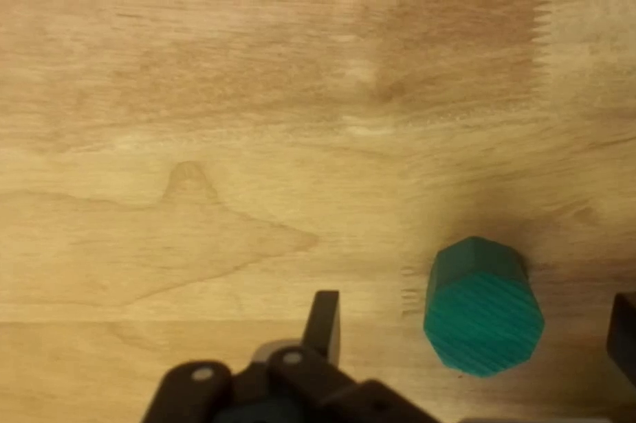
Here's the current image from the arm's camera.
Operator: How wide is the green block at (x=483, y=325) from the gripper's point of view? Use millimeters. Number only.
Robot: 38
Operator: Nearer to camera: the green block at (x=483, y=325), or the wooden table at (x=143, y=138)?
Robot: green block
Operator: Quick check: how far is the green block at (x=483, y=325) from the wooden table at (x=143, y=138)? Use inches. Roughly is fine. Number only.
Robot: 6
